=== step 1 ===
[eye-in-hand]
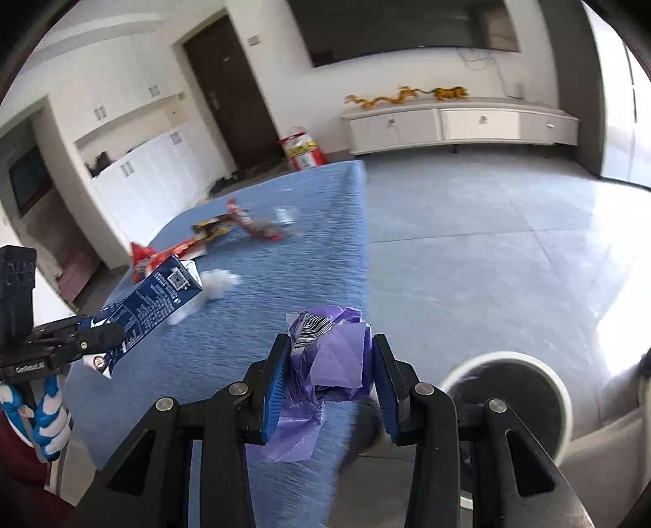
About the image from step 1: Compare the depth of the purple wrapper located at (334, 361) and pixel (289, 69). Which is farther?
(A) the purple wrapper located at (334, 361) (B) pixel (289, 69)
(B) pixel (289, 69)
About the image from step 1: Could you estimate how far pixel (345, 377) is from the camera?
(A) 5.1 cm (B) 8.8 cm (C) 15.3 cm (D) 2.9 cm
(B) 8.8 cm
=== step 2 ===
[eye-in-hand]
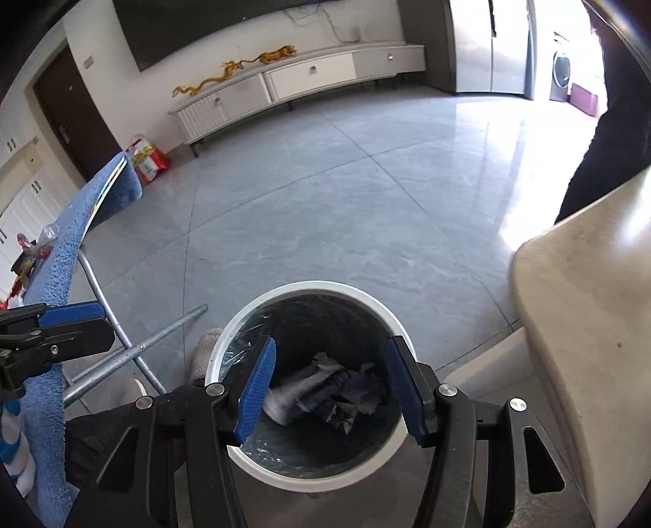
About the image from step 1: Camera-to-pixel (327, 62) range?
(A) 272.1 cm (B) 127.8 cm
(B) 127.8 cm
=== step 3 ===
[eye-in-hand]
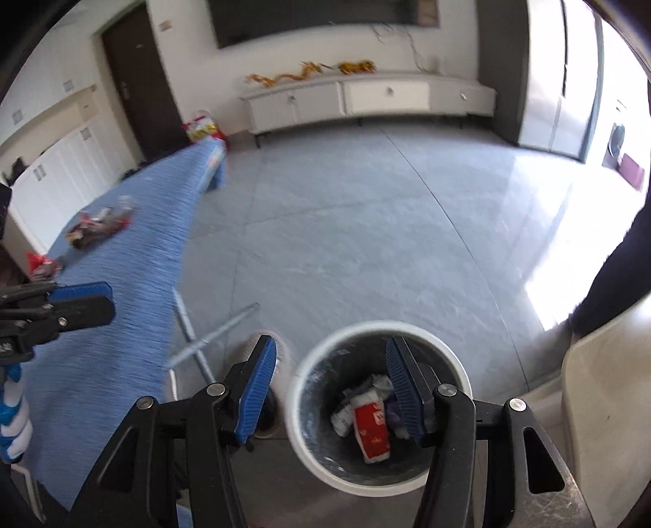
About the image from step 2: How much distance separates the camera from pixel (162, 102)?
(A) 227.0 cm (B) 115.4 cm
(B) 115.4 cm
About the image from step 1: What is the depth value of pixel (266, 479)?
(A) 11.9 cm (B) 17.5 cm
(A) 11.9 cm
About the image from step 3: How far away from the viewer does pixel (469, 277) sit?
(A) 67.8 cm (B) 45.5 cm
(A) 67.8 cm
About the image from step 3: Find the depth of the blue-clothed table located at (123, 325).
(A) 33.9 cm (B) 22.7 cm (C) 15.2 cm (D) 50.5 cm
(C) 15.2 cm
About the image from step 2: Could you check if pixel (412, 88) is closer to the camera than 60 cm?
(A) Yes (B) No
(B) No
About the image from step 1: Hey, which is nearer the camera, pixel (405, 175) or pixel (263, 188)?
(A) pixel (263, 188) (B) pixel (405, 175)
(A) pixel (263, 188)
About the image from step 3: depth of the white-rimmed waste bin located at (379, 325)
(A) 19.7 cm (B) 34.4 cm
(B) 34.4 cm
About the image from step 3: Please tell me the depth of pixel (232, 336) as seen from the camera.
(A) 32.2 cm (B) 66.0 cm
(B) 66.0 cm
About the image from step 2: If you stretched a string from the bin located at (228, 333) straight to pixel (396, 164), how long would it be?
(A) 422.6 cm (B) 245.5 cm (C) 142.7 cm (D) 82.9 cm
(D) 82.9 cm
